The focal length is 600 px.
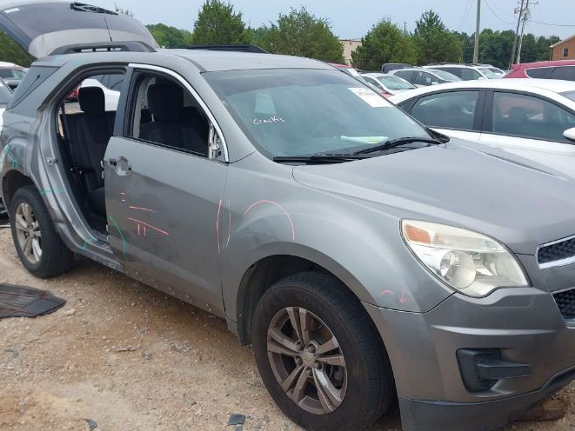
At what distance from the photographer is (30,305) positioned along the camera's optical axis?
4.45 m

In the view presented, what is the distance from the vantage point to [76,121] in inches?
192

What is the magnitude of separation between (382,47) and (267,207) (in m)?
37.7

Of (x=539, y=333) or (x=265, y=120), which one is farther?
(x=265, y=120)

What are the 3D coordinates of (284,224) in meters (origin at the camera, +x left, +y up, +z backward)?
(0.01, -0.04, -2.77)

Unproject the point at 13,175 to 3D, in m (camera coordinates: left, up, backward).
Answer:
(2.31, 0.34, -5.02)

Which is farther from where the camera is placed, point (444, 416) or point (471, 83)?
point (471, 83)

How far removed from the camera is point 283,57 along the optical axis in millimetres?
4146

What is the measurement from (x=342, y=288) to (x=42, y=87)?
321cm

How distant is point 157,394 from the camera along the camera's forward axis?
3292mm

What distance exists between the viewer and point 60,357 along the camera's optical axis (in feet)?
12.2

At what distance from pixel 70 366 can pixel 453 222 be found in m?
2.47

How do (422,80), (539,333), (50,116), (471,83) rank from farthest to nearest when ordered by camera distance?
(422,80), (471,83), (50,116), (539,333)

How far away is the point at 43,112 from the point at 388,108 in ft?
8.61

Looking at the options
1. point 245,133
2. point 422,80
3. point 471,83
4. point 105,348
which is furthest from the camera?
point 422,80

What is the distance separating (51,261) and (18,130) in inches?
42.4

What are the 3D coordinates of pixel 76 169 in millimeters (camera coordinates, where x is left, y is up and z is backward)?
(1699, 375, -4822)

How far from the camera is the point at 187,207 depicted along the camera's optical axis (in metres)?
3.28

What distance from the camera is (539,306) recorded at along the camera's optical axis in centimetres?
236

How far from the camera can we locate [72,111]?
489 cm

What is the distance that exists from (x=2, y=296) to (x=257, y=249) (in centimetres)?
273

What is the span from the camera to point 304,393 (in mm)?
2905

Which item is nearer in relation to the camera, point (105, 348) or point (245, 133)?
point (245, 133)
